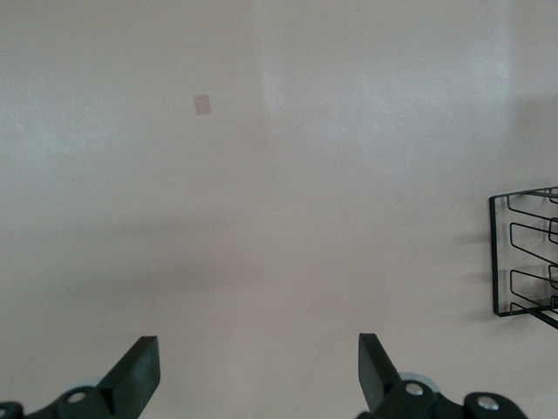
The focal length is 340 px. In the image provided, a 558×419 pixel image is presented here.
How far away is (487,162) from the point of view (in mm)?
580

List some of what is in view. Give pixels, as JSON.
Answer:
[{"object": "thin black wire cup holder", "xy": [523, 257]}]

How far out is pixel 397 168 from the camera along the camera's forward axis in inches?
22.69

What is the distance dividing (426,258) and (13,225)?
719 mm

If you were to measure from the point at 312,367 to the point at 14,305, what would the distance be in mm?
546

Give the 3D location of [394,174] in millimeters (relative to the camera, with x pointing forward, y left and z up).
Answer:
(578, -193, 67)

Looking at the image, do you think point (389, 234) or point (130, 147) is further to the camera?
point (389, 234)

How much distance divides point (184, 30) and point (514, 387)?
881 mm

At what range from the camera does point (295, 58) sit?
0.540 meters

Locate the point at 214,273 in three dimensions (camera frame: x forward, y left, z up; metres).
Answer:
(0.595, 0.118, -0.106)

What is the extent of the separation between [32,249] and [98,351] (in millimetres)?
215

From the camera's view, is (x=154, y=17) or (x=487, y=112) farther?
(x=487, y=112)

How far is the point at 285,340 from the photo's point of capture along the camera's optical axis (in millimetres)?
621

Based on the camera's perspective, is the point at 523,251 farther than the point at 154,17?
Yes

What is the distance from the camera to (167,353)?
61.7cm

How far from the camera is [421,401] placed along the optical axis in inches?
3.86

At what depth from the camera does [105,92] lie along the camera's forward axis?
0.537m

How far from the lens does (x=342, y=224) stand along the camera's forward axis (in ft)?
1.933
